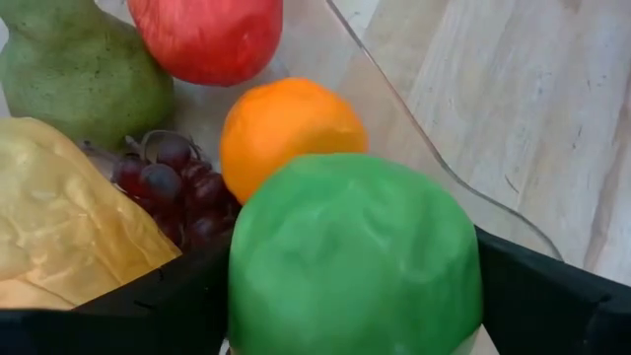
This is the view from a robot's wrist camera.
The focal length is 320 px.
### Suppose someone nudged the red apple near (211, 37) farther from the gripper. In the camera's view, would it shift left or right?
Left.

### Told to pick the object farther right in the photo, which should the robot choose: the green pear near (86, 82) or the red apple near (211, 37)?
The red apple.

